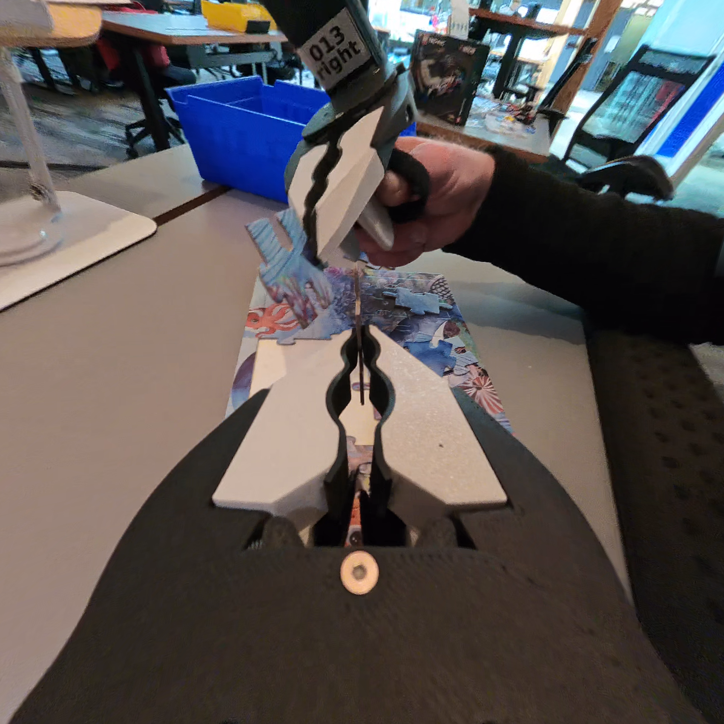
(1) Can you tell if the octopus at column 270, row 319 is more than 18 cm away from the camera?
[1] Yes
[2] No
Solution: [1] Yes
(2) What distance separates the puzzle board at column 415, row 313 from the camera?
[1] 31.6 cm
[2] 66.9 cm
[3] 141.4 cm
Solution: [1] 31.6 cm
(3) Give me the depth of the spot at pixel column 224, row 252.
[1] 34.5 cm
[2] 59.6 cm
Solution: [1] 34.5 cm
(4) what's the real distance the spot at pixel column 29, row 21 to the spot at pixel column 226, row 70
[1] 1089.0 cm
[2] 518.9 cm
[3] 2285.5 cm
Solution: [2] 518.9 cm
(5) what is distance of the spot at pixel column 419, row 486 to the camera
[1] 12.4 cm
[2] 6.6 cm
Solution: [2] 6.6 cm
(6) Need to know the nearer one: the spot at pixel column 226, row 70 or the spot at pixel column 29, row 21.
[1] the spot at pixel column 29, row 21
[2] the spot at pixel column 226, row 70
Solution: [1] the spot at pixel column 29, row 21
(7) Depth estimate for the spot at pixel column 143, row 134, please.
[1] 105.8 cm
[2] 350.7 cm
[3] 157.7 cm
[4] 235.2 cm
Solution: [4] 235.2 cm
